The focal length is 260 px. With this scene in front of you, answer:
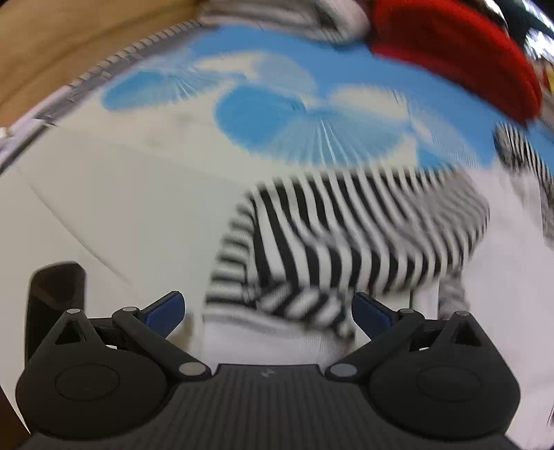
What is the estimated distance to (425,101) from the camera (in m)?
0.400

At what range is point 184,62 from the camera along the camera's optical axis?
0.448m

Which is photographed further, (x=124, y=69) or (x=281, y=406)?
(x=124, y=69)

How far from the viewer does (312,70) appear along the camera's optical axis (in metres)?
0.426

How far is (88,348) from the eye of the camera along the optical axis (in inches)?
2.21

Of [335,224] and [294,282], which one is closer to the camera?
[294,282]

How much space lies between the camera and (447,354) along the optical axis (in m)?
0.055

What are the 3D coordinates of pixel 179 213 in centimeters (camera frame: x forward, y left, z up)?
(23.7, 8.8, 1.8)

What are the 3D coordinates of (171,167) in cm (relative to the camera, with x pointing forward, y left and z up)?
(27.0, 11.2, 7.2)

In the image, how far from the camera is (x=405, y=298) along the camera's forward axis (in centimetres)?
18.9

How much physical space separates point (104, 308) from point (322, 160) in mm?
269

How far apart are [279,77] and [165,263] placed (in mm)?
374

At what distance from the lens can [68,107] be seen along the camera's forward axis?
1.227 ft

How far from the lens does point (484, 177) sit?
0.942 ft

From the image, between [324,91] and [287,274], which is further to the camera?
[324,91]

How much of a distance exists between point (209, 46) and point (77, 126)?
369mm

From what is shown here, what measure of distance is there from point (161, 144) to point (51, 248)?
0.609ft

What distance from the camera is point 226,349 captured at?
0.172 meters

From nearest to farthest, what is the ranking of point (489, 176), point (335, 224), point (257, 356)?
point (257, 356), point (335, 224), point (489, 176)

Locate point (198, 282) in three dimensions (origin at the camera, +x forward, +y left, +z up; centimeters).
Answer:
(19.9, 5.8, -4.1)

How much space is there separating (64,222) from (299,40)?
0.663 m

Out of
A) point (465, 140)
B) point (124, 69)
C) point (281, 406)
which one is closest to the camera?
point (281, 406)

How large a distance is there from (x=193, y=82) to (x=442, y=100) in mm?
516
